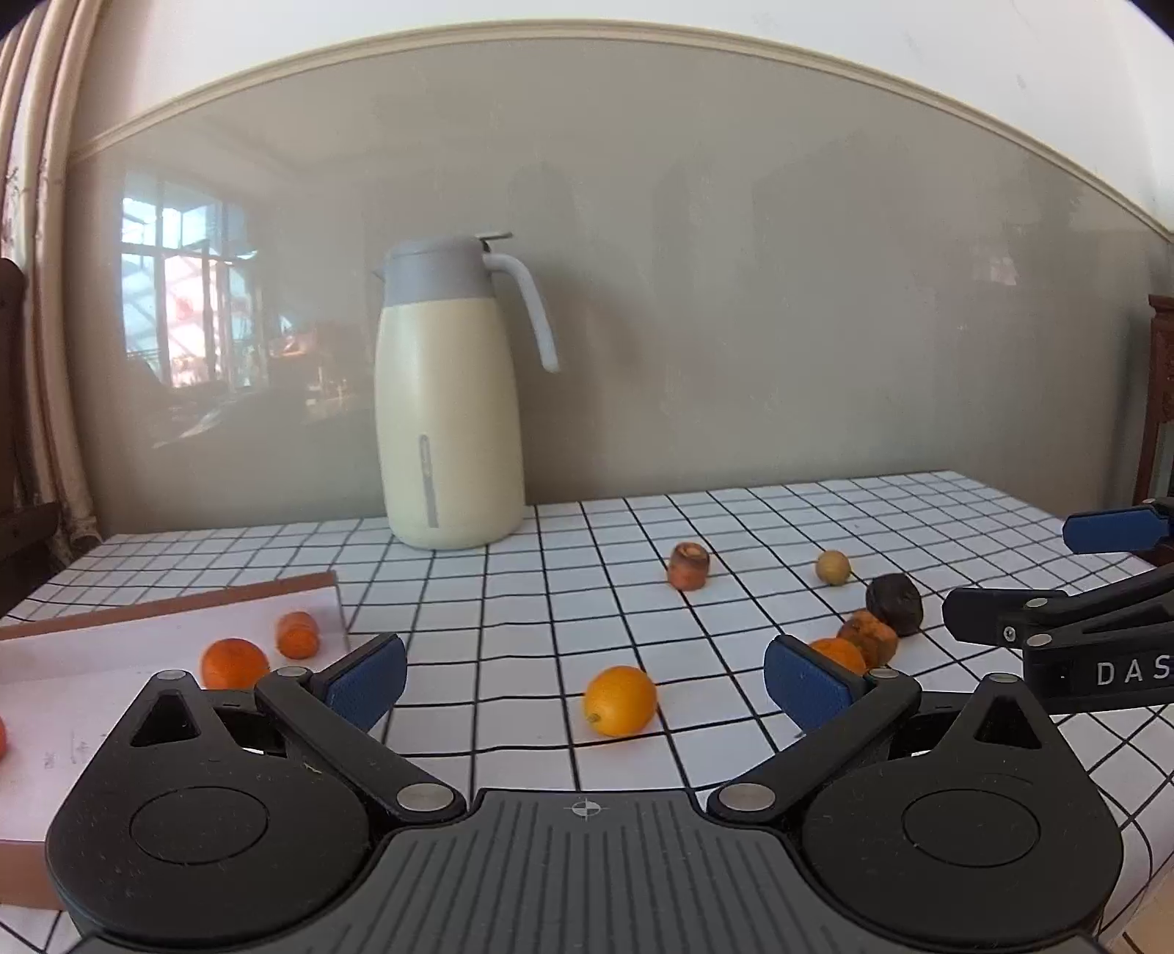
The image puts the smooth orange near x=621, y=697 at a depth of 23.8 centimeters.
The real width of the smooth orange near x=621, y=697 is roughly 3.4 centimeters.
